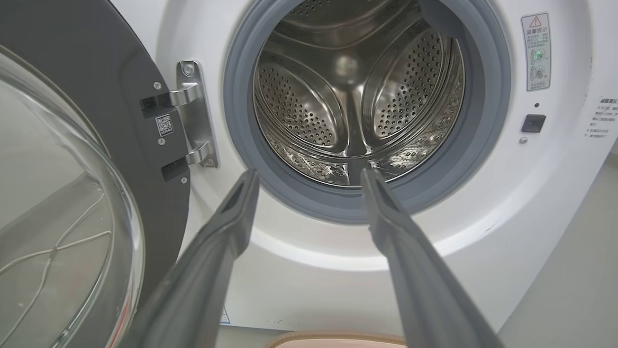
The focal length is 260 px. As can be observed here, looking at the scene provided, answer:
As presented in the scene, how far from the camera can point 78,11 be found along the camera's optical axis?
0.189 metres

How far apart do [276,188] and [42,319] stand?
26.8 cm

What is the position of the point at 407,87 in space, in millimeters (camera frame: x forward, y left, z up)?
(668, -257, 225)

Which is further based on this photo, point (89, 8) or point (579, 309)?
point (579, 309)

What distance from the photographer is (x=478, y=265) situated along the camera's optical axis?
1.323 feet

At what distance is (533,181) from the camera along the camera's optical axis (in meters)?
0.327

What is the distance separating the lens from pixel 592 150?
290mm

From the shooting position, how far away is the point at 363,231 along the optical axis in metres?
0.417

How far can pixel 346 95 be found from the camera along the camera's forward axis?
681 millimetres

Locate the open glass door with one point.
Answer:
(47, 199)

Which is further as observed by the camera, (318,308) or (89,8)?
(318,308)

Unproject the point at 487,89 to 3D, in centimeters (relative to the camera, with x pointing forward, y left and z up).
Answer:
(28.4, -20.2, 9.5)

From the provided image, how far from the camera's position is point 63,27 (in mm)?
183

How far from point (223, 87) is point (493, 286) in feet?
1.695

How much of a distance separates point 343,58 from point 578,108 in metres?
0.475

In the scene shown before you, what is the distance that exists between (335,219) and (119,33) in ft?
1.103

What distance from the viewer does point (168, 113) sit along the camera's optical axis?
0.278 m

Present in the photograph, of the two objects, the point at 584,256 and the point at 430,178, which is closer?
the point at 430,178
